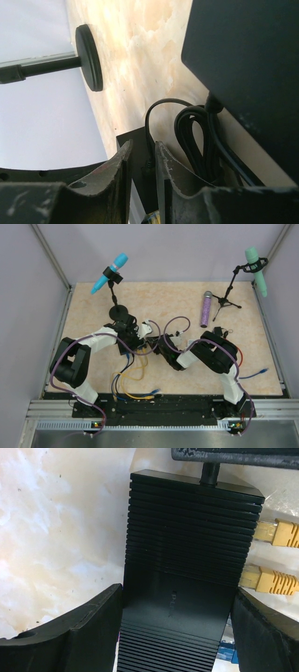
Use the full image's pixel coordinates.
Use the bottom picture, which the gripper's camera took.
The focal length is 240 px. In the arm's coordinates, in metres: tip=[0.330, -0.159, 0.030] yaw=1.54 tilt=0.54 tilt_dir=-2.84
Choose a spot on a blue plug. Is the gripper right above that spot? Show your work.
Blue plug: at (225, 652)
Going straight down, the gripper lands at: (175, 592)
Gap right in the image ≈ 0.034 m
Gap up in the image ≈ -0.045 m
Image right, in the arm's axes = (cos(yaw), sin(yaw)) = (cos(1.54), sin(1.54)) = (0.031, 1.000)
Image up, in the arm's axes = (-sin(yaw), cos(yaw)) = (-1.000, 0.031)
Move = gap right × image right + gap up × image up = 0.034 × (0.031, 1.000) + (-0.045) × (-1.000, 0.031) = (0.046, 0.033) m
New position = tip + move = (0.330, -0.159) + (0.046, 0.033) = (0.376, -0.126) m
Length of the move = √(0.046² + 0.033²) = 0.057 m
Lined up (within 0.02 m)? 0.057 ≥ 0.02, so no
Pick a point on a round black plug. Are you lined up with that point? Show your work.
Round black plug: at (209, 473)
Going straight down, the gripper lands at: (175, 592)
Gap right in the image ≈ 0.019 m
Gap up in the image ≈ 0.071 m
Image right, in the arm's axes = (cos(yaw), sin(yaw)) = (cos(1.54), sin(1.54)) = (0.031, 1.000)
Image up, in the arm's axes = (-sin(yaw), cos(yaw)) = (-1.000, 0.031)
Move = gap right × image right + gap up × image up = 0.019 × (0.031, 1.000) + 0.071 × (-1.000, 0.031) = (-0.070, 0.021) m
New position = tip + move = (0.330, -0.159) + (-0.070, 0.021) = (0.260, -0.138) m
Length of the move = √((-0.070)² + 0.021²) = 0.073 m
Lined up (within 0.02 m)? 0.073 ≥ 0.02, so no
